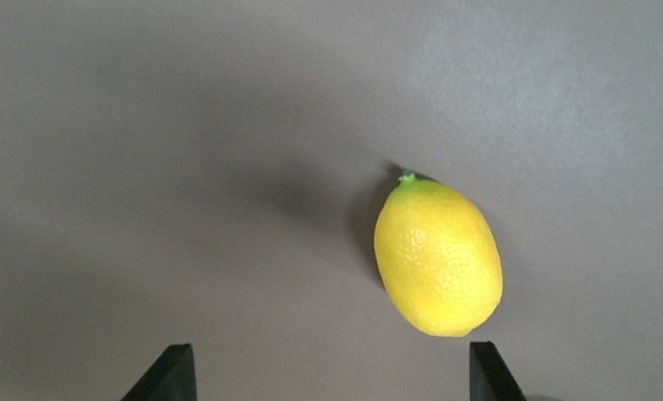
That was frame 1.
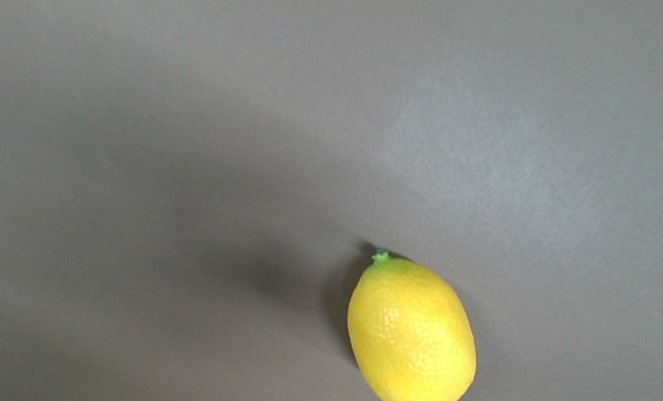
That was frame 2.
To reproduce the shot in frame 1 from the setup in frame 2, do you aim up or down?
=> Down
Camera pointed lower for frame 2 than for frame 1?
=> No
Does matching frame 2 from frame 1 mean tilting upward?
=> Yes
